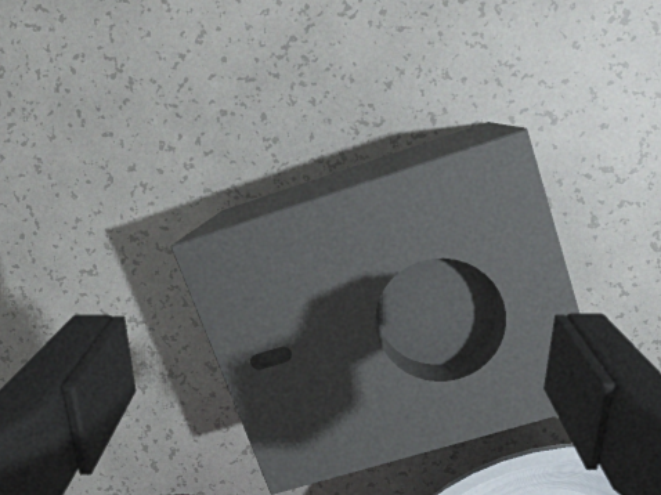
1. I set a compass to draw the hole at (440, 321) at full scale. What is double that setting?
3.8 cm
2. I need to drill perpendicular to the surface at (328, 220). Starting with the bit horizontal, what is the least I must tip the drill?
90°
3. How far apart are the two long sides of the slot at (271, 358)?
0.5 cm
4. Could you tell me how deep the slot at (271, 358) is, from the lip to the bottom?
0.3 cm
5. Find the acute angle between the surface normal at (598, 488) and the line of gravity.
35°
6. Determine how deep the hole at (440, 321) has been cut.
1.1 cm
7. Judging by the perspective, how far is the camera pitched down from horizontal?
74°
